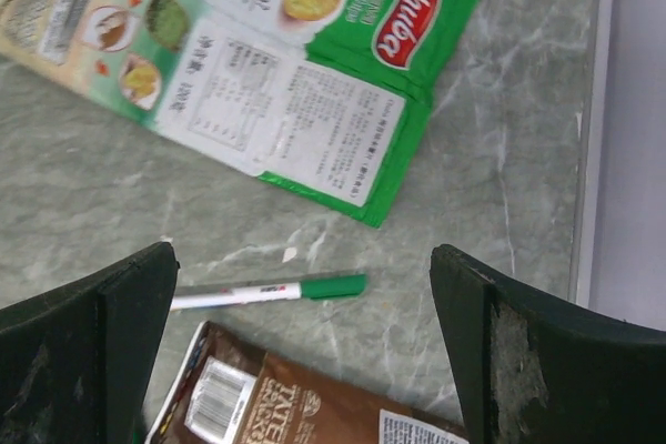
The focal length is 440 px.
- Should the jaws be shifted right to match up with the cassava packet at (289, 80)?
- no
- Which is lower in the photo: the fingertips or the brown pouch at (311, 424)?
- the brown pouch at (311, 424)
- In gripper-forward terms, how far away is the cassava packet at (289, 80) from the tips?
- 15.0 centimeters
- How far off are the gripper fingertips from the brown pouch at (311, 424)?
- 14.7 centimeters
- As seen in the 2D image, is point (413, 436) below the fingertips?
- yes
